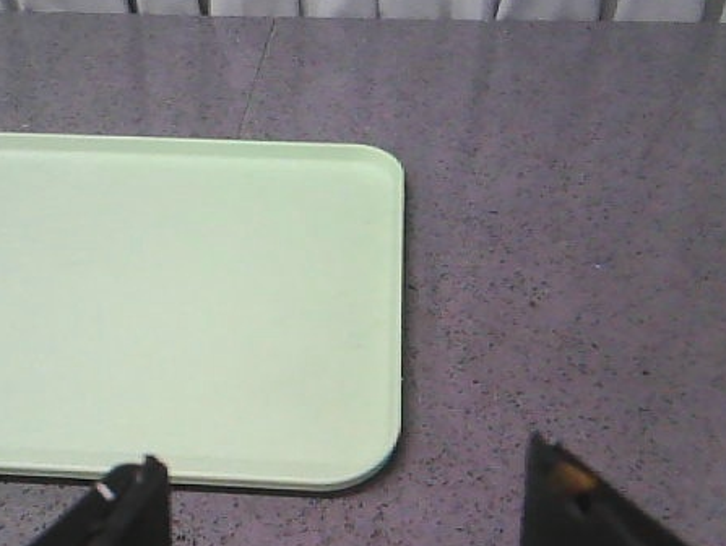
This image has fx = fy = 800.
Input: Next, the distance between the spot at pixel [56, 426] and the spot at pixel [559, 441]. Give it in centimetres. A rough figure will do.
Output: ~23 centimetres
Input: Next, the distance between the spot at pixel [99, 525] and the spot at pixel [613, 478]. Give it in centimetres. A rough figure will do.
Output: ~30 centimetres
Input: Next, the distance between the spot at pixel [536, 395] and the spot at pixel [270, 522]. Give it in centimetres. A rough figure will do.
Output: ~14 centimetres
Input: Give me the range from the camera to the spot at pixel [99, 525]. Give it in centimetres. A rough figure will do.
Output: Somewhere near 9 centimetres.
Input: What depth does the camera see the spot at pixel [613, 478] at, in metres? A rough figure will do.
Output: The spot at pixel [613, 478] sits about 0.35 metres away.
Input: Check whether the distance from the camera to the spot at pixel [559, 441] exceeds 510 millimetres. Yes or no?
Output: No.
